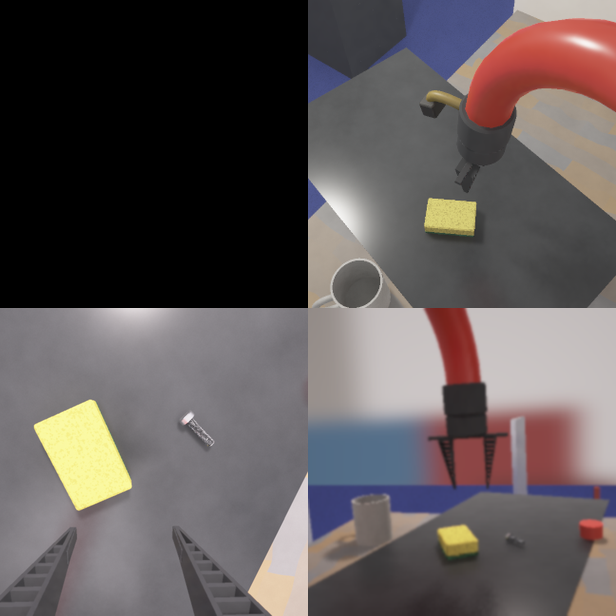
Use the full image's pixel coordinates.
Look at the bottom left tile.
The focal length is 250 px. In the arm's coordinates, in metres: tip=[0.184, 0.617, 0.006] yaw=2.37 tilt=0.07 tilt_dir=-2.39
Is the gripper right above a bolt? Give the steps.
Bolt: pixel (195, 427)
Spot straight below the gripper: (124, 483)
Error right in the picture ≈ 0.067 m
Error up in the picture ≈ 0.049 m
Picture right, in the arm's axes = (cos(yaw), sin(yaw)) = (cos(2.37), sin(2.37)) = (-0.717, 0.697)
Picture up, in the arm's axes = (-sin(yaw), cos(yaw)) = (-0.697, -0.717)
Move = error right × picture right + error up × picture up = 0.067 × (-0.717, 0.697) + 0.049 × (-0.697, -0.717) = (-0.082, 0.012) m
Goal = tip + move = (0.184, 0.617) + (-0.082, 0.012) = (0.102, 0.629) m
Distance to move = √((-0.082)² + 0.012²) = 0.083 m
Lined up (within 0.02 m)? 0.083 ≥ 0.02, so no
